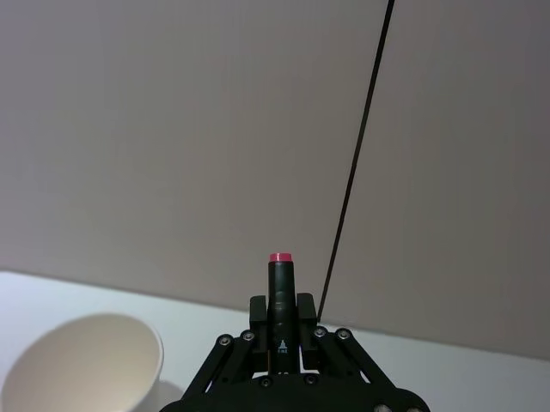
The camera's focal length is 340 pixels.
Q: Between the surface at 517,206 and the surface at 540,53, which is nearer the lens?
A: surface at 540,53
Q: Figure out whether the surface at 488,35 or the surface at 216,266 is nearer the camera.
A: surface at 488,35
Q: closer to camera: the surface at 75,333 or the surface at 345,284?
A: surface at 75,333
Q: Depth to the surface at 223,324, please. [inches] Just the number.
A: 14.4
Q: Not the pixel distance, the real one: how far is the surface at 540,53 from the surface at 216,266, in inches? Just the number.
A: 12.5
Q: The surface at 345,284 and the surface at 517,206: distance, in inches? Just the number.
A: 6.6
